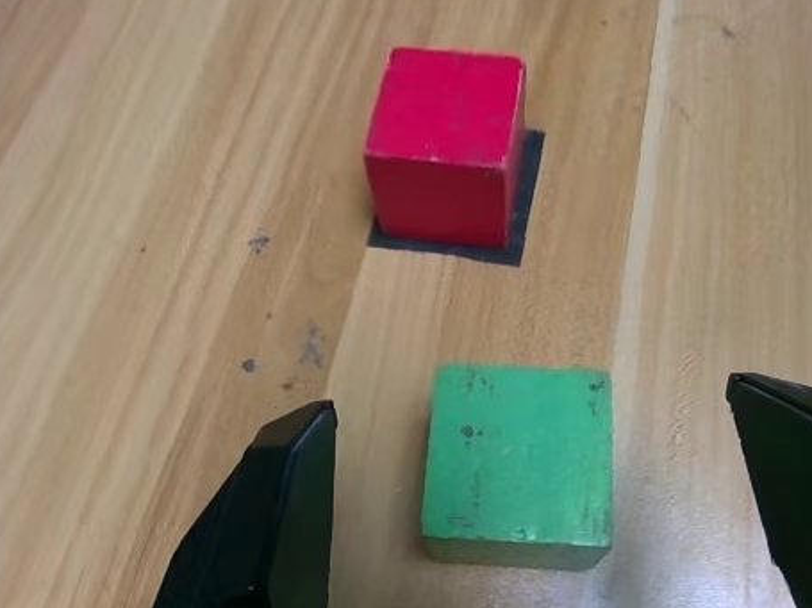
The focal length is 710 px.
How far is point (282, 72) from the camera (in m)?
0.26
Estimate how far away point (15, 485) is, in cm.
20.4
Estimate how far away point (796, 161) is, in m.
0.23
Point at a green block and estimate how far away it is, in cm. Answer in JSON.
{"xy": [522, 443], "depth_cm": 16.3}
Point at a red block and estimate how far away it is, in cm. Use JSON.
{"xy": [445, 131], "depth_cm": 19.5}
